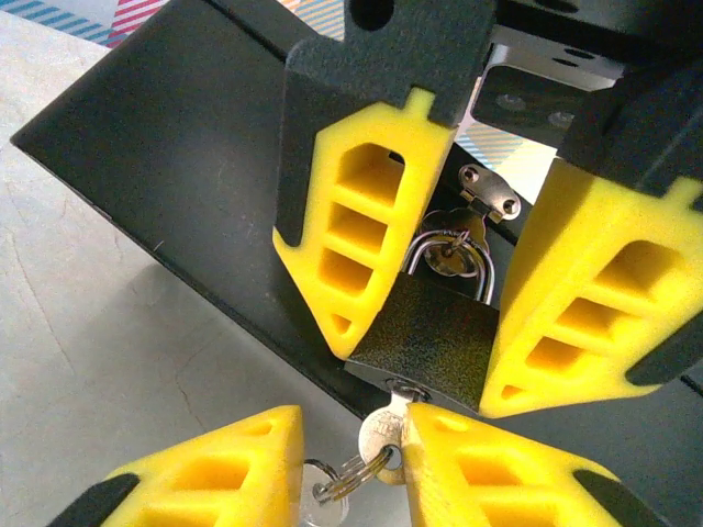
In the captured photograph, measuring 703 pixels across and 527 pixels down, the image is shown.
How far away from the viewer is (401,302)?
105 mm

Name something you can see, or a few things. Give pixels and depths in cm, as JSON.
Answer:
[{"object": "padlock", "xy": [431, 329], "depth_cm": 10.2}, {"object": "key", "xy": [381, 437], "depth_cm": 9.6}, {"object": "shackle", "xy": [488, 280], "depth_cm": 12.6}, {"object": "dark box", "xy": [165, 165], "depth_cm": 12.2}]

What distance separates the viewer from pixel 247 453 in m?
0.070

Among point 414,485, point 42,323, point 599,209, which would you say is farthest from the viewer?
point 42,323

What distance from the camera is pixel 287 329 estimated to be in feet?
0.384

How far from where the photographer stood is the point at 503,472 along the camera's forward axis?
0.234 ft

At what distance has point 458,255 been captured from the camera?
5.00 inches

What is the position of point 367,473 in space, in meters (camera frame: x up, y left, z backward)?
(-0.046, -0.005, -0.094)

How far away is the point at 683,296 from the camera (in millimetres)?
63

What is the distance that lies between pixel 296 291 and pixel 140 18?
0.466m

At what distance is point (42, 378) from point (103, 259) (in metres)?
0.082

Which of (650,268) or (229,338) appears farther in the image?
(229,338)

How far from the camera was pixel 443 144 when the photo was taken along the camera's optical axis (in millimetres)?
61

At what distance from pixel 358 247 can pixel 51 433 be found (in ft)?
0.632

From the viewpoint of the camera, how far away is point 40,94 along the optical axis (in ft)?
1.032

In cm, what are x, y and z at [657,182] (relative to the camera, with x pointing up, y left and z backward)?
(1.0, -3.9, -5.4)

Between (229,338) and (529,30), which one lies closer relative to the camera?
(529,30)

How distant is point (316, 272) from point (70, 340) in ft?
0.641
